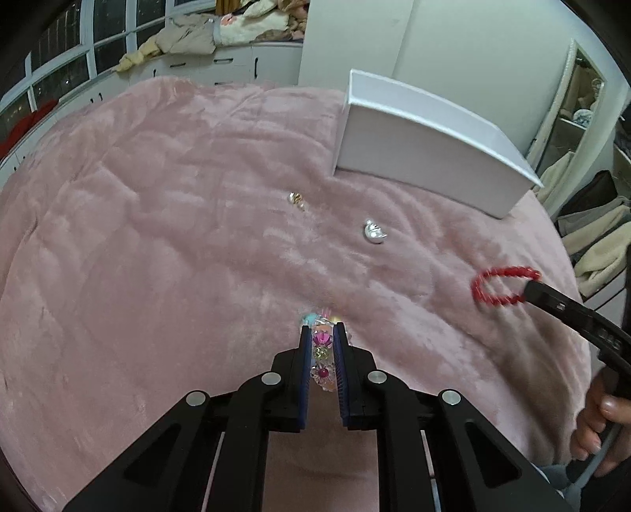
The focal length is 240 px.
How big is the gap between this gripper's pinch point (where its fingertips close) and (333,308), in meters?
0.07

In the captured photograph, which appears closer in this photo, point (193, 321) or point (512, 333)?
point (193, 321)

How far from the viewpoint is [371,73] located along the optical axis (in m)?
0.72

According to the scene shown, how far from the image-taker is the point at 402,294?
21.0cm

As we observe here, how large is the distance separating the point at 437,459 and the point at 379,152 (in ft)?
0.93

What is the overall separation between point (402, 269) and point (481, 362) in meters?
0.12

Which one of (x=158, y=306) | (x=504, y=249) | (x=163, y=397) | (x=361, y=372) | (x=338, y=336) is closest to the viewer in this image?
(x=361, y=372)

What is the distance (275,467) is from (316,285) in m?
0.15

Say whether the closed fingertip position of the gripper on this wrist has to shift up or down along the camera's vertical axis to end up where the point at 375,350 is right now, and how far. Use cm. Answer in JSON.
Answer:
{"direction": "down", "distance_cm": 2.7}

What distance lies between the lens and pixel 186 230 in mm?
210

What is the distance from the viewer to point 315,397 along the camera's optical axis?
0.15 metres

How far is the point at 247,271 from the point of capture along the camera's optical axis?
7.85 inches

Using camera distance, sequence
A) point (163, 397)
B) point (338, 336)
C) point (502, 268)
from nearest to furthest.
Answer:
point (338, 336)
point (163, 397)
point (502, 268)

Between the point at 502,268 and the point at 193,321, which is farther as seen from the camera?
the point at 502,268

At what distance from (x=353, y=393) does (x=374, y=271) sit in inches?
6.22

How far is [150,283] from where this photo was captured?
175mm

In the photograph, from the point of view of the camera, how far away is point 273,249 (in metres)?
0.22

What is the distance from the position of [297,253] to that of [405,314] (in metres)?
0.11

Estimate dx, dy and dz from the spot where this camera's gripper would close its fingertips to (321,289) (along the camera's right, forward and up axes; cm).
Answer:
(0.3, 7.2, 2.0)

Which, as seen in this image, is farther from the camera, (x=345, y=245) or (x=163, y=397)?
(x=345, y=245)

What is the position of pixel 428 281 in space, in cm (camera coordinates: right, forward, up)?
(10.8, 22.0, -1.0)

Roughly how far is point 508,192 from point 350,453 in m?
0.36

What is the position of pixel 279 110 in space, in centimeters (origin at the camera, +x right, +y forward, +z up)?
(-6.7, 35.5, 28.5)

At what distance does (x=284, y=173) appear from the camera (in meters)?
0.27

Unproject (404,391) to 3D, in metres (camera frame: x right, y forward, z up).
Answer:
(0.029, 0.070, -0.040)

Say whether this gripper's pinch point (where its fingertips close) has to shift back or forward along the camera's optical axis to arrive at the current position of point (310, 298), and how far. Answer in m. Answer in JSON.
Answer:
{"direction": "forward", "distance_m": 0.066}

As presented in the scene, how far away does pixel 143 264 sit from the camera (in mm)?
182
